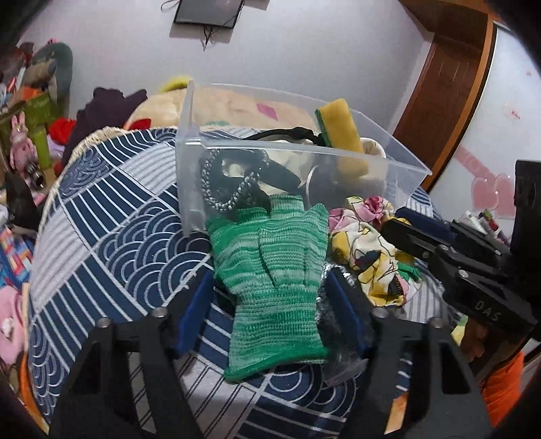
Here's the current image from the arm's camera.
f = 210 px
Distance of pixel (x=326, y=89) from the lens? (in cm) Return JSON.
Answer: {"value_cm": 149.1}
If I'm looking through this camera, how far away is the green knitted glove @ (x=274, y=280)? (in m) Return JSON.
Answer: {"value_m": 0.102}
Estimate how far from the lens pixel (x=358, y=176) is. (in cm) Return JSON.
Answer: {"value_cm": 15.4}
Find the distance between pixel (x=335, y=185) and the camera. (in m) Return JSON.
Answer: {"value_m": 0.156}
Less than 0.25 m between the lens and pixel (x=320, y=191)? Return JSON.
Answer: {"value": true}
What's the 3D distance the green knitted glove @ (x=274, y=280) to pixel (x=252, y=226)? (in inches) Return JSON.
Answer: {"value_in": 1.6}
